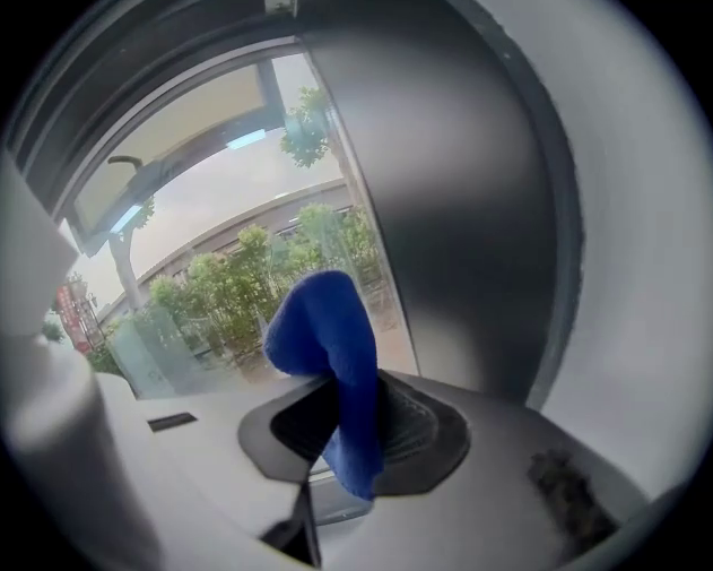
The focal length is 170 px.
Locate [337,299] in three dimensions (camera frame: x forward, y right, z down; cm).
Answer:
(9.7, -1.1, 0.8)

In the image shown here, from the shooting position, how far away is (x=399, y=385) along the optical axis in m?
0.077

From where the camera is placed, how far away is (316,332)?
9.9 centimetres

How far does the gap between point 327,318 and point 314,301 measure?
13mm

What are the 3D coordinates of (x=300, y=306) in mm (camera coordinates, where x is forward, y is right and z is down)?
(101, -34, 13)

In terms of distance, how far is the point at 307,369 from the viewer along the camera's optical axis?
0.107 m

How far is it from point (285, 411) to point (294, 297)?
6.2 cm

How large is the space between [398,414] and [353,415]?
2.8 centimetres

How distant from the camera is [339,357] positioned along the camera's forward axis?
0.088 m

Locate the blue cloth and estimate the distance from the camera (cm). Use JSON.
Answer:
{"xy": [324, 323], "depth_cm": 9.6}

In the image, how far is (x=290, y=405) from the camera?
0.061 metres

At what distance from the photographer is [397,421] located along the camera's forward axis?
0.237 ft

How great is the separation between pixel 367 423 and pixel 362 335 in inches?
2.13

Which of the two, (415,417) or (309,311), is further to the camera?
(309,311)

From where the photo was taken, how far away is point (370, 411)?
0.277ft

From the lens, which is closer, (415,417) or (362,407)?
(415,417)

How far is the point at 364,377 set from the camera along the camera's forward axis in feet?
0.281

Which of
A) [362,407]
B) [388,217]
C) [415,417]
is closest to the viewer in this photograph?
[415,417]
